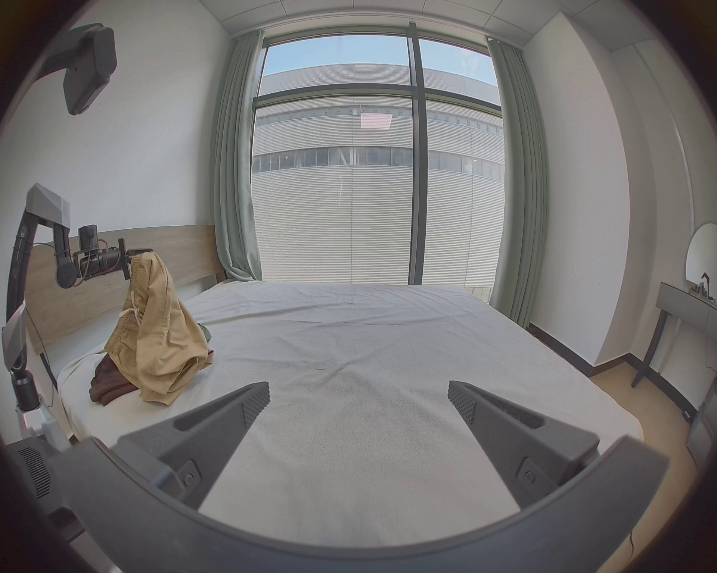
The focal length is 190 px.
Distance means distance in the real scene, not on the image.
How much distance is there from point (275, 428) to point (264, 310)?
676 mm

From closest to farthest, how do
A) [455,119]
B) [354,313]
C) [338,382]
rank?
1. [338,382]
2. [354,313]
3. [455,119]

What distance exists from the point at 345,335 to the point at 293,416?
379 millimetres

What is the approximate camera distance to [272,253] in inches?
61.69

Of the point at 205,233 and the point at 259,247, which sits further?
the point at 259,247

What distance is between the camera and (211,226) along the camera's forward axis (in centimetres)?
127.2

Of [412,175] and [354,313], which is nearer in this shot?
[354,313]

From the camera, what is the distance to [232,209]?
1290 mm

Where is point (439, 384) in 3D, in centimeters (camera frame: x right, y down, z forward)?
(21.5, 26.0, 46.0)

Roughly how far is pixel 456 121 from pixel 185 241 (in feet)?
7.55

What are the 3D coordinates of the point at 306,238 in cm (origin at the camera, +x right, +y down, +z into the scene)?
(-43.8, -40.1, 155.1)

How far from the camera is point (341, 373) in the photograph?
0.52 meters

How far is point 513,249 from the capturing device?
4.188 ft

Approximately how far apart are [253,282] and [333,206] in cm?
89.6

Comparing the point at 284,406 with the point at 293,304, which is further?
the point at 293,304

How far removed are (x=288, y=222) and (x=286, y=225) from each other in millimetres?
27

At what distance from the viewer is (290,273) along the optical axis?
5.288ft

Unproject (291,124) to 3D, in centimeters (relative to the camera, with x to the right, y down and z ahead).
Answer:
(-58.0, -139.5, 131.0)

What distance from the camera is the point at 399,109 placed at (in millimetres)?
1271

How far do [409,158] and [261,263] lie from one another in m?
1.54

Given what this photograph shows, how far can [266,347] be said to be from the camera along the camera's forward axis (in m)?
0.63

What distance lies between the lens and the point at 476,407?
0.07 m

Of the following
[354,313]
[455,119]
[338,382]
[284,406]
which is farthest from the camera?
[455,119]
